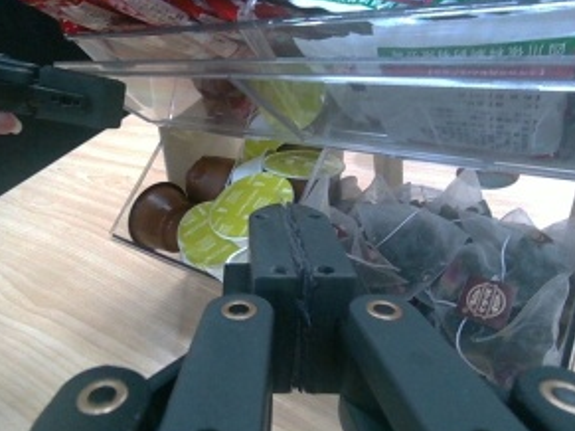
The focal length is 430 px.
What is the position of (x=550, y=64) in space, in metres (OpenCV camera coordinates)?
(0.066, -0.038, 0.115)

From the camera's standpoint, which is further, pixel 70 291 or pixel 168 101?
pixel 70 291

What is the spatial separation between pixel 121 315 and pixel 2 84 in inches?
8.17

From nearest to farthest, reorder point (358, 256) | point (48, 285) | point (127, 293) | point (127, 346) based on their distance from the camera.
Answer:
1. point (358, 256)
2. point (127, 346)
3. point (127, 293)
4. point (48, 285)

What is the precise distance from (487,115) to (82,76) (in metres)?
0.179

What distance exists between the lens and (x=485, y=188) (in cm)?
37.6

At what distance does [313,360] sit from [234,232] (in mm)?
172

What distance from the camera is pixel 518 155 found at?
175mm

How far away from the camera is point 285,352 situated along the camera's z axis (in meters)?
0.077

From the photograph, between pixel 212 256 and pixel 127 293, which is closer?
pixel 212 256

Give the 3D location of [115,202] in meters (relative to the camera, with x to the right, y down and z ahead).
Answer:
(-0.198, -0.015, 0.477)

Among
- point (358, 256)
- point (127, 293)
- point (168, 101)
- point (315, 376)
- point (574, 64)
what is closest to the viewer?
point (315, 376)

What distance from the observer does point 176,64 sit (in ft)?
0.678

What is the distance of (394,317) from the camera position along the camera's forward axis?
0.069 metres

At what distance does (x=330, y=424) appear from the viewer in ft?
0.791

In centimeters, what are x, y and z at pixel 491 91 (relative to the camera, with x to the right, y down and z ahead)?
(6.9, -4.2, 15.2)

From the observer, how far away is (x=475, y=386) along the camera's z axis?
0.054 metres

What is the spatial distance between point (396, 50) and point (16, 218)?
50.2 cm

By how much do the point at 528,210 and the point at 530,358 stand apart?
20.0 cm

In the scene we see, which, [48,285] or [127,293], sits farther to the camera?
[48,285]

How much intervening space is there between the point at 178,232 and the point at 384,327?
8.65 inches

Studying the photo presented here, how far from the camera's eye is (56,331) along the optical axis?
0.331 m

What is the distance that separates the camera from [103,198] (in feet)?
1.601
